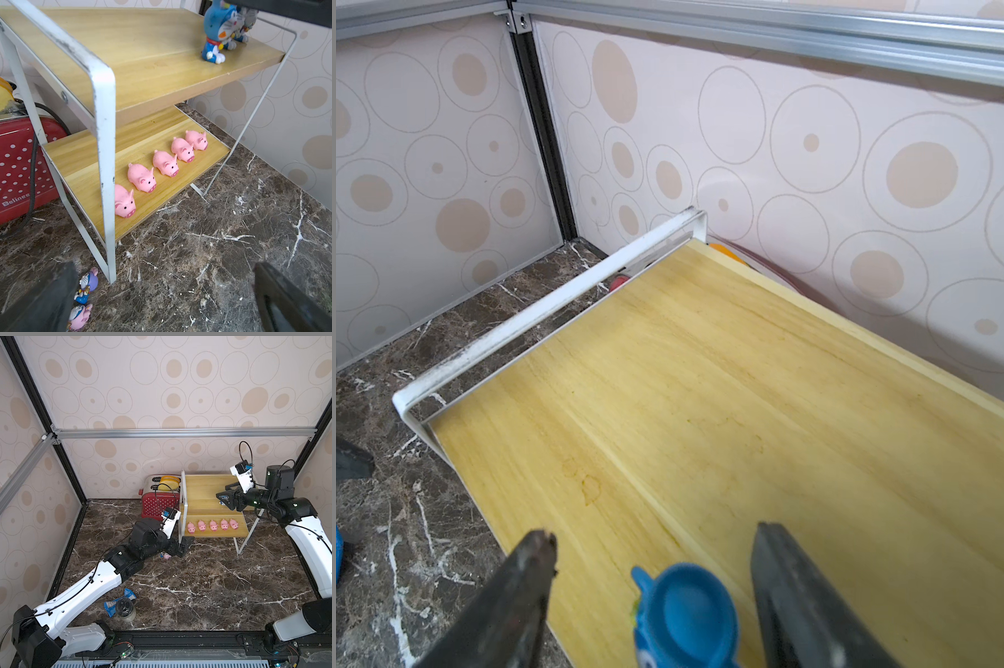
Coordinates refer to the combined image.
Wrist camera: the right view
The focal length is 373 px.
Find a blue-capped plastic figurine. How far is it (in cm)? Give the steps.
Location: (686, 615)
Opposite edges: (635, 617), (736, 614)
Apparent span = √((736 - 635)² + (617 - 614)²) = 101 px
True span ≈ 2.5 cm
Depth = focal length × true span / apparent span = 373 × 2.5 / 101 = 9.2 cm
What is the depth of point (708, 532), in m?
0.14
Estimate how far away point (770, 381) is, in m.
0.19
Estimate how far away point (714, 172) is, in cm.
52.5
